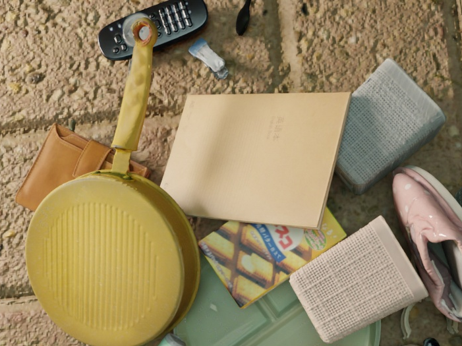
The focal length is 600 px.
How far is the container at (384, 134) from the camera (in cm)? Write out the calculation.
Edges: (336, 172), (422, 88)
Physical size: about 13.0 cm
Size in pixels = sqrt((422 - 336)^2 + (172 - 88)^2) = 120 px
Depth = focal length * physical size / size in pixels = 600 * 13.0 / 120 = 65.0 cm
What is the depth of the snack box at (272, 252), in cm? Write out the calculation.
Edges: (222, 283), (329, 209)
Physical size: about 14.1 cm
Size in pixels = sqrt((329 - 222)^2 + (283 - 209)^2) = 130 px
Depth = focal length * physical size / size in pixels = 600 * 14.1 / 130 = 65.1 cm
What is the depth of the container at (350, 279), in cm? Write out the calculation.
Edges: (305, 311), (406, 253)
Physical size: about 11.8 cm
Size in pixels = sqrt((406 - 305)^2 + (311 - 253)^2) = 116 px
Depth = focal length * physical size / size in pixels = 600 * 11.8 / 116 = 61.0 cm
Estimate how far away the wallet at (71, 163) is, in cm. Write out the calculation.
Edges: (51, 126), (149, 177)
Physical size: about 12.9 cm
Size in pixels = sqrt((149 - 51)^2 + (177 - 126)^2) = 110 px
Depth = focal length * physical size / size in pixels = 600 * 12.9 / 110 = 70.4 cm
